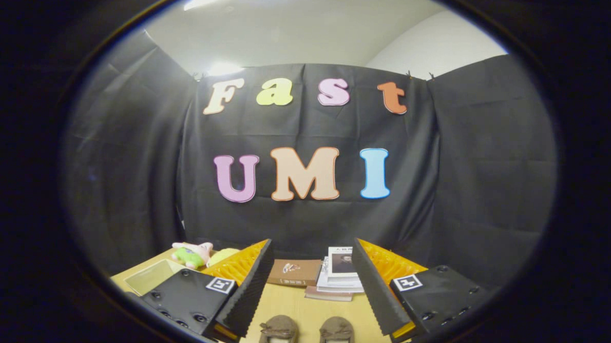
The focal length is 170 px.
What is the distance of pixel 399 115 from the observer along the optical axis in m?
0.90

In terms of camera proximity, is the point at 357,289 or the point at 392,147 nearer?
the point at 357,289

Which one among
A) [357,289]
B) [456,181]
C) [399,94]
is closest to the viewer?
[357,289]

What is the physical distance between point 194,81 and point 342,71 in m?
1.21

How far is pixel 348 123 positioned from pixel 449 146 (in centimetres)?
64.9

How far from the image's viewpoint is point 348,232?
2.752 ft

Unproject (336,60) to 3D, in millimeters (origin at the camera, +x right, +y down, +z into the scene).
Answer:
(450, -2029, 2070)

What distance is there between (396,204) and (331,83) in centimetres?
96.1

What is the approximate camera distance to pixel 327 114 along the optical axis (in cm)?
95.2

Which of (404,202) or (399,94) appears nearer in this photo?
(404,202)

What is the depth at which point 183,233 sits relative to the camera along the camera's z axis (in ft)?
2.92

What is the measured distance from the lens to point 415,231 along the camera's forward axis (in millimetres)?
777

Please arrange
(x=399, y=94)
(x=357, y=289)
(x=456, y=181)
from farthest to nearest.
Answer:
(x=399, y=94) > (x=456, y=181) > (x=357, y=289)

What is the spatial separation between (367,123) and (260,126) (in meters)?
0.64

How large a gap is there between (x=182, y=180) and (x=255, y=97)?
815mm

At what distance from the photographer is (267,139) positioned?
95.4 centimetres

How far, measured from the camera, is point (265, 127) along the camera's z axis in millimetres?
967

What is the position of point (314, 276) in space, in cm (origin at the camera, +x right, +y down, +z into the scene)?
(2.5, 42.5, 48.7)

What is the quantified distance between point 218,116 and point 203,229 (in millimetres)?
881

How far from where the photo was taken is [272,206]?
897 millimetres

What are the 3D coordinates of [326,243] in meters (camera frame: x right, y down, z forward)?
(0.113, 0.453, 0.844)

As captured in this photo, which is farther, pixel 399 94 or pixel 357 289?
pixel 399 94

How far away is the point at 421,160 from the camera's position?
0.79m
